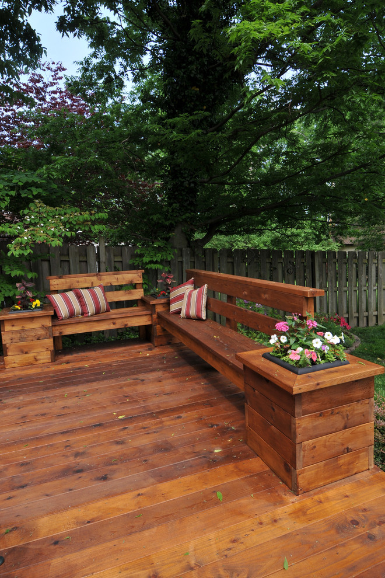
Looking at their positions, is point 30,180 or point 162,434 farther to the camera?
point 30,180

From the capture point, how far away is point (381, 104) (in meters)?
3.68

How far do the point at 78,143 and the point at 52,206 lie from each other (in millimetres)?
927

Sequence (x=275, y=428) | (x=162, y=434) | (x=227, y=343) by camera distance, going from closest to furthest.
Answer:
(x=275, y=428), (x=162, y=434), (x=227, y=343)

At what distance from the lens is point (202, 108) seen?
519cm

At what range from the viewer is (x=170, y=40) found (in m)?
5.20

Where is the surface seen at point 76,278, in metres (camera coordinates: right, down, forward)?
(-1.44, -0.13, 4.30)

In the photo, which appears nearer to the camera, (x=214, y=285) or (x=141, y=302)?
(x=214, y=285)

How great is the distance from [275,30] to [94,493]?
11.5 feet

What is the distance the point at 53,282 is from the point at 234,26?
3.21 metres

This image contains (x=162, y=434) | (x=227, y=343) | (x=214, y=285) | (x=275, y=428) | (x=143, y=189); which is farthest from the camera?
(x=143, y=189)

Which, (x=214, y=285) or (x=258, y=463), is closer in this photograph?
(x=258, y=463)

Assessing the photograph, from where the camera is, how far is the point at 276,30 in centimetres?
280

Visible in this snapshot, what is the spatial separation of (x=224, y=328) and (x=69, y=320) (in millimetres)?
1764

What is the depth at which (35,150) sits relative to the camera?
4828 millimetres

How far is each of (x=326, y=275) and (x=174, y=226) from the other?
2888 millimetres

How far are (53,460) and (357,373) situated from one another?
5.99 feet

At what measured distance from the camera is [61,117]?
4.64m

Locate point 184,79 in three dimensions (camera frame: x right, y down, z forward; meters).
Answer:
(-0.12, -3.07, 5.09)

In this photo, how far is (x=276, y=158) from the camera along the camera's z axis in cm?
557

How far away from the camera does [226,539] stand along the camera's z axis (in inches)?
58.2

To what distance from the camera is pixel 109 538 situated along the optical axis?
1511 millimetres

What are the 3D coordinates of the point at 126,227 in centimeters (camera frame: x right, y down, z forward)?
(-109, -102, 578)
